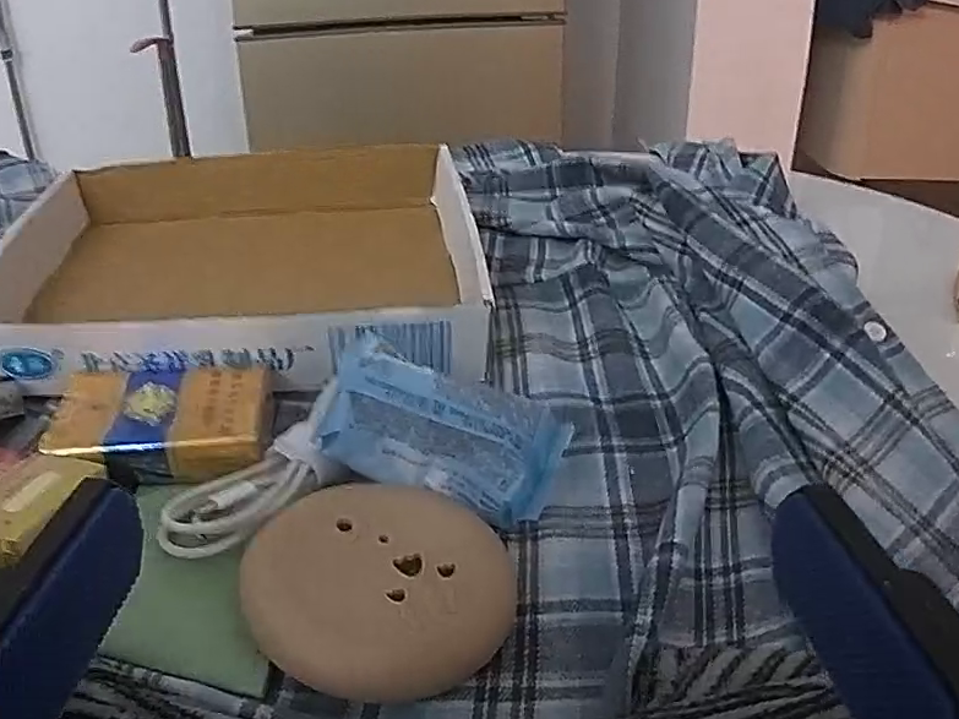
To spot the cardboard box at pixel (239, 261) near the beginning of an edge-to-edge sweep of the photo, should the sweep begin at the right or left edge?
left

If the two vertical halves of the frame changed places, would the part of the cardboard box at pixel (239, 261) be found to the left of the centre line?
no

